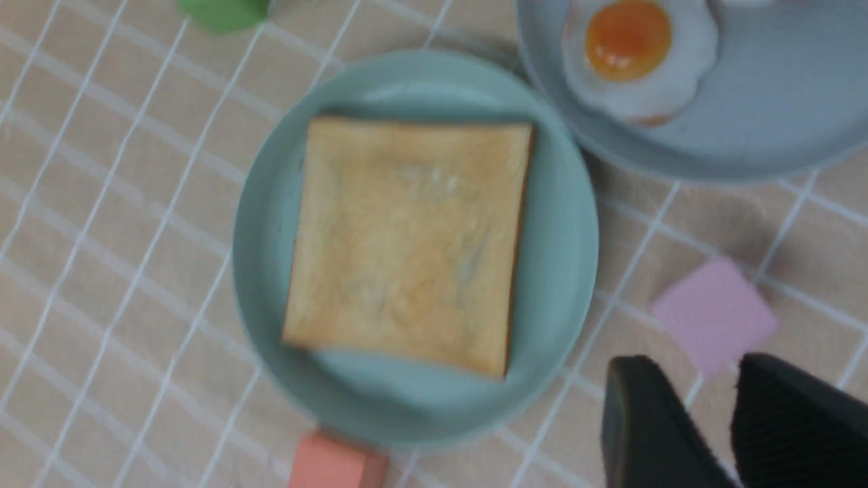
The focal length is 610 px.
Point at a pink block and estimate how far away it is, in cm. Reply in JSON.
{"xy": [713, 310], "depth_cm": 24.5}
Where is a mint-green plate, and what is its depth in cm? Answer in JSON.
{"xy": [393, 402], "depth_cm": 31.1}
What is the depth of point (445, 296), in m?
0.29
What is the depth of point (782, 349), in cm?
26.7
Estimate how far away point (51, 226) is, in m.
0.38
